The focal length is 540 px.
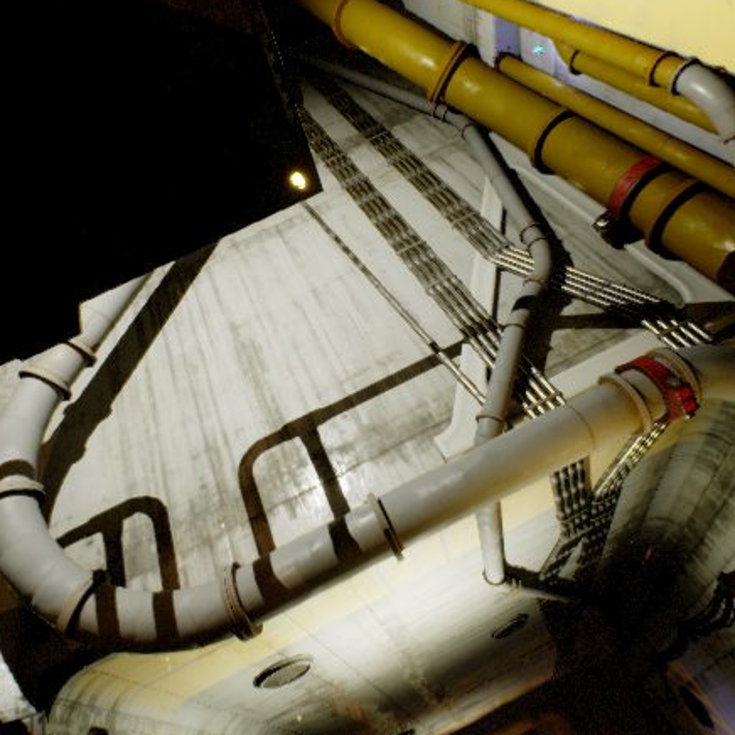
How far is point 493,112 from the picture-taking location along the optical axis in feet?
26.0

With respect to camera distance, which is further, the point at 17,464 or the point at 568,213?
the point at 568,213

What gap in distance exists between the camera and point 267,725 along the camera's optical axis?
31.2 feet

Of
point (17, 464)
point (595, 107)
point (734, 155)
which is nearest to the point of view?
point (734, 155)

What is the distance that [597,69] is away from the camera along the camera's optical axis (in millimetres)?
6247

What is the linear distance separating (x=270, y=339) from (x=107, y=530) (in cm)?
302

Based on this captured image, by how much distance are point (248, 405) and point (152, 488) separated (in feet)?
4.79

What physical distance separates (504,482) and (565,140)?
479cm

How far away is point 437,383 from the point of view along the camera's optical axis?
633 centimetres

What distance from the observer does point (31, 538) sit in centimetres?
507

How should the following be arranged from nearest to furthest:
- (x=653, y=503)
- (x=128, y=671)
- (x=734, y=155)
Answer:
(x=734, y=155)
(x=128, y=671)
(x=653, y=503)

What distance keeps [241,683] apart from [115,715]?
1.89 meters

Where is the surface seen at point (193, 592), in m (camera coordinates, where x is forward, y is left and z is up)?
(4.88, 1.58, -1.99)

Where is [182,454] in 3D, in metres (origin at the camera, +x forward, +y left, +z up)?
(6.48, 2.25, -1.03)

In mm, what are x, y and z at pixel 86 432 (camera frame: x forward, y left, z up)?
(7007, 3745, -845)

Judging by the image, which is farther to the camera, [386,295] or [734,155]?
[386,295]

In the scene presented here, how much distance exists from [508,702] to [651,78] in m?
20.4

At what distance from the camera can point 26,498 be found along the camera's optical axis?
534 cm

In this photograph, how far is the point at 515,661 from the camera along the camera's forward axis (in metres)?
14.7

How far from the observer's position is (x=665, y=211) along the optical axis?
6018 millimetres

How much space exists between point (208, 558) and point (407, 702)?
9452 millimetres

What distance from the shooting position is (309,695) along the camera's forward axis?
9.30 meters

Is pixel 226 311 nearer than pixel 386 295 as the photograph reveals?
No
